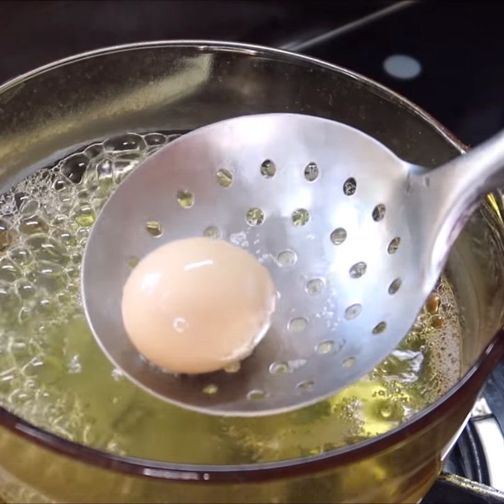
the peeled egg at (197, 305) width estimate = 0.045 meters
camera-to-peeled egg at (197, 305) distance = 0.427 meters
